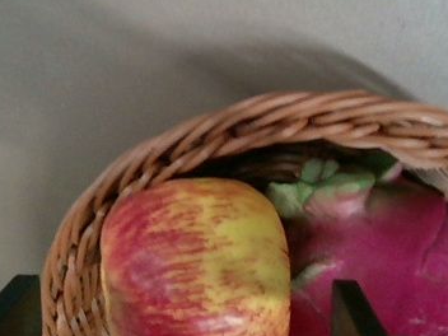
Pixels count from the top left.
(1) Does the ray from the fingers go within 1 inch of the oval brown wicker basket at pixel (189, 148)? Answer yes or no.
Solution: no
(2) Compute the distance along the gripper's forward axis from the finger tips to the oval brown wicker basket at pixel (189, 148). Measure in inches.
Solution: approximately 0.9 inches
